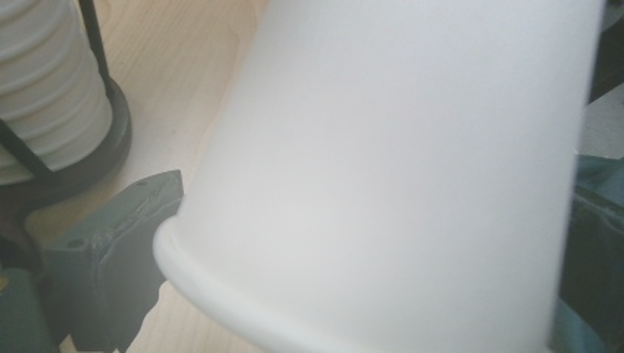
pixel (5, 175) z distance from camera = 15.0cm
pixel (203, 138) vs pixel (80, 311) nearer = pixel (80, 311)
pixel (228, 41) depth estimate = 26.8cm
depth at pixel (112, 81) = 20.1cm
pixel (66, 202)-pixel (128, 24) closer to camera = pixel (66, 202)
